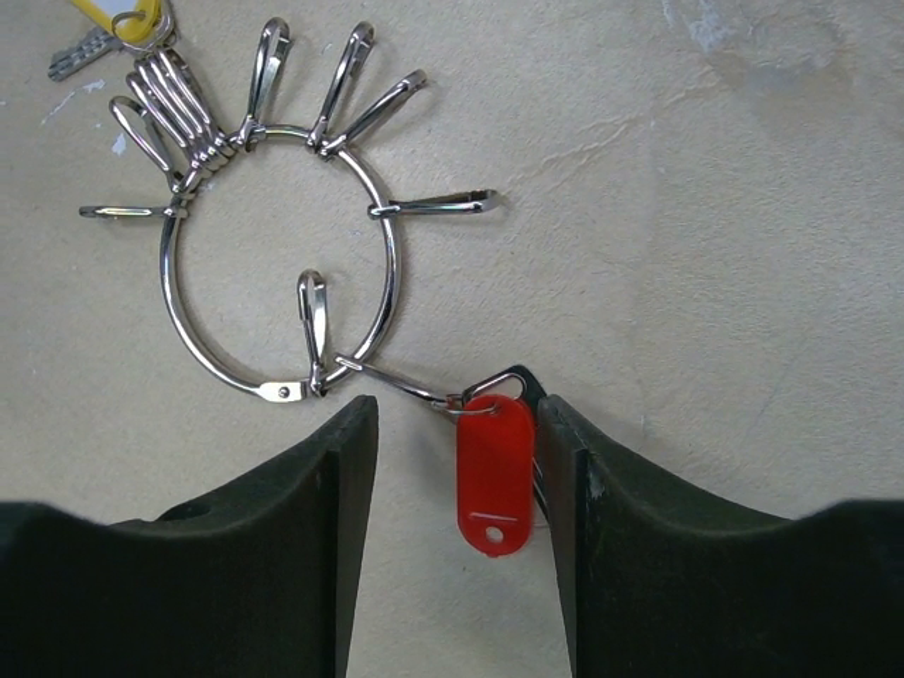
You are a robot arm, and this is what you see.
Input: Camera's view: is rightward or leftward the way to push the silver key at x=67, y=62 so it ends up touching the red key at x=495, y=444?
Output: Rightward
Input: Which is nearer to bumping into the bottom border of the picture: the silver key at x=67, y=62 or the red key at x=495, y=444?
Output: The red key
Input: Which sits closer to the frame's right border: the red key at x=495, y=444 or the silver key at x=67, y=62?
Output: The red key
